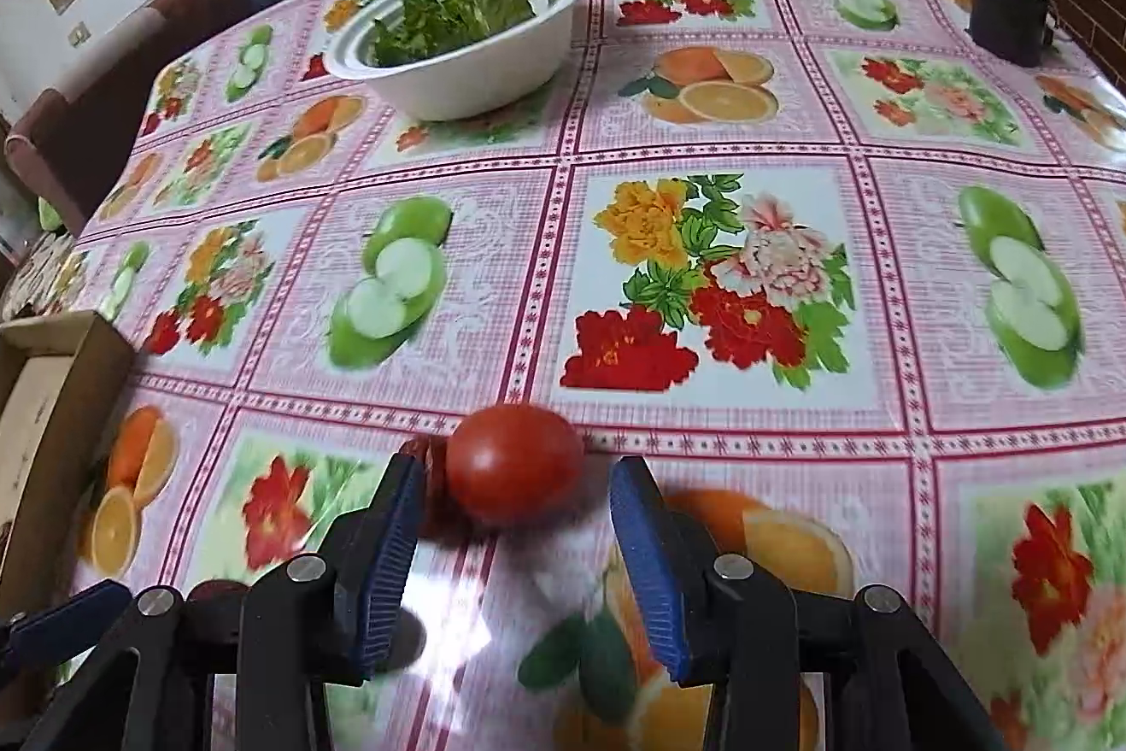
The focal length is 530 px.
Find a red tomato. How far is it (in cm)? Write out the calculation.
Position in the image: (514, 460)
Edges: (445, 465), (580, 465)
Span in the image = 580 - 445 = 135 px
Real span ≈ 3.4 cm
Depth = focal length · real span / span in the image = 530 · 3.4 / 135 = 13.3 cm
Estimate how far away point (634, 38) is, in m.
0.270
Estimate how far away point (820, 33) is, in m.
0.232
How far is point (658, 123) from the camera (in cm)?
21.6
